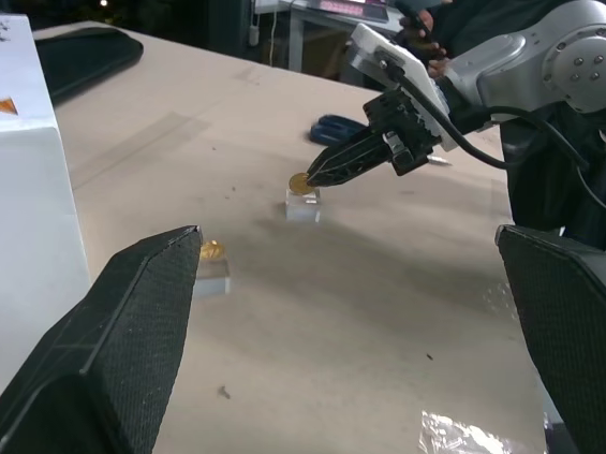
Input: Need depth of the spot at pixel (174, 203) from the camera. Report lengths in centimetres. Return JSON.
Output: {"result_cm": 37.0}
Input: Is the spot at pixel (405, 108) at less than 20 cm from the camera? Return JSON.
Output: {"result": false}
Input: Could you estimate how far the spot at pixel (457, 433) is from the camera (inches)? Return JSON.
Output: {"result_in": 9.2}
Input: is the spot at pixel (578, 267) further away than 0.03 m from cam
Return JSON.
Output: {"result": true}
